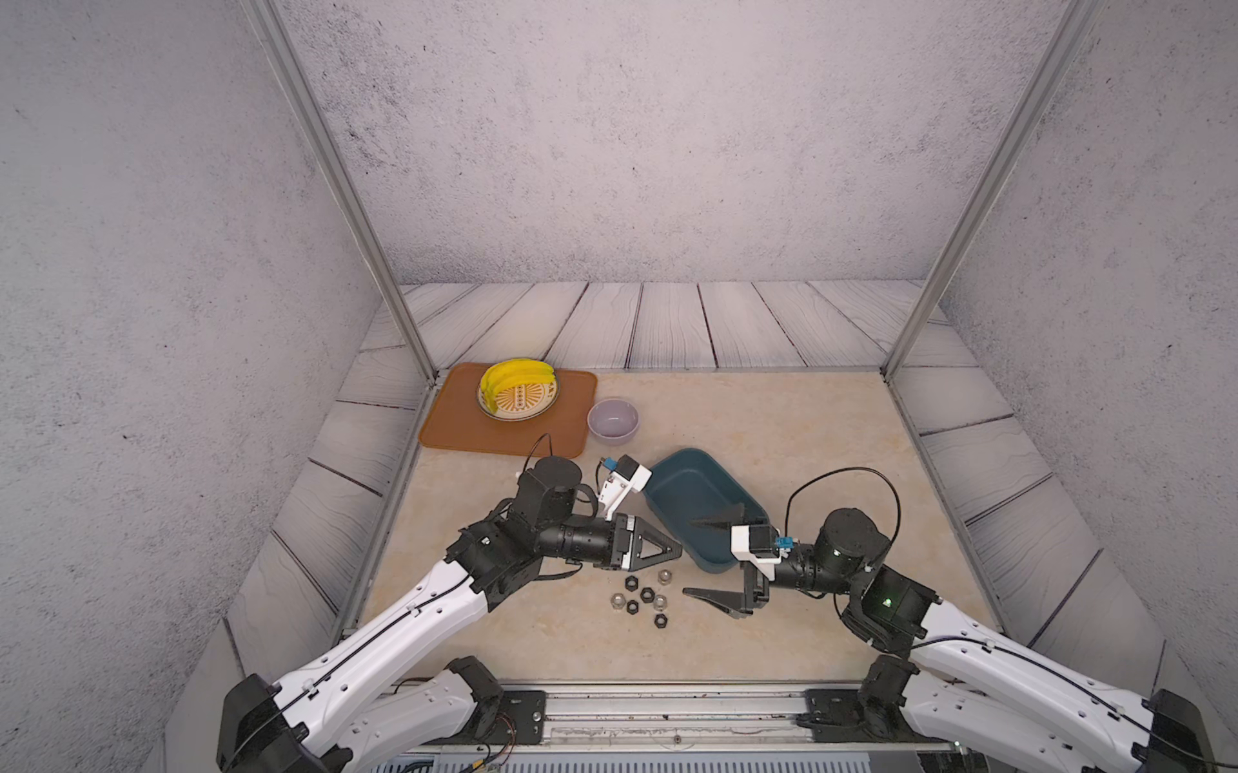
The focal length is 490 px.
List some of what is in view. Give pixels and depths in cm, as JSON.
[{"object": "brown rectangular mat", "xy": [456, 415], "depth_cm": 113.8}, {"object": "lilac plastic bowl", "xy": [612, 420], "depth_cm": 109.3}, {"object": "patterned round plate", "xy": [524, 403], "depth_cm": 115.9}, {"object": "aluminium base rail", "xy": [757, 713], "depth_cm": 76.1}, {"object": "yellow banana bunch", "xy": [501, 373], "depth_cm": 115.1}]
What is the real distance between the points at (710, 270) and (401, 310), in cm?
69.6
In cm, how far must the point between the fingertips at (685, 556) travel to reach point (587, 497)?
16.9
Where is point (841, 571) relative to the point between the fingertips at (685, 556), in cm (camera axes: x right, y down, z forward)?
16.8, -0.7, -7.8
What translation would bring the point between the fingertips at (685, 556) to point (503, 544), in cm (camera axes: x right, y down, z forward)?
-21.1, -4.0, -8.7
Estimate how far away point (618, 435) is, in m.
1.027
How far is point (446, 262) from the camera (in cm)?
103.6
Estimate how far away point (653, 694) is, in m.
0.779
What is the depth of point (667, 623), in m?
0.839
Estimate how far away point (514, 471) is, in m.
1.045
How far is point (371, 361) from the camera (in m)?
1.020
